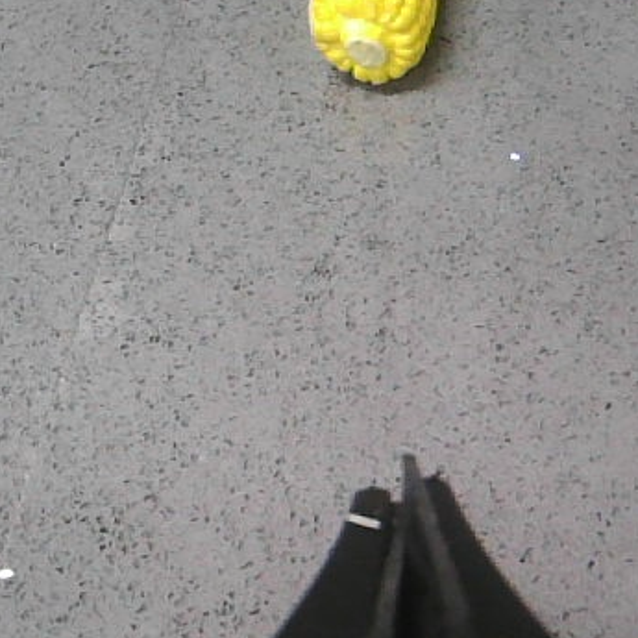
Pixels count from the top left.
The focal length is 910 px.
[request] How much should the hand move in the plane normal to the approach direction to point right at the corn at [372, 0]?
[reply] 1.2 cm to the left, then 5.8 cm up
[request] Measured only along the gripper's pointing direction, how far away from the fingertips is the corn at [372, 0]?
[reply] 28.2 cm
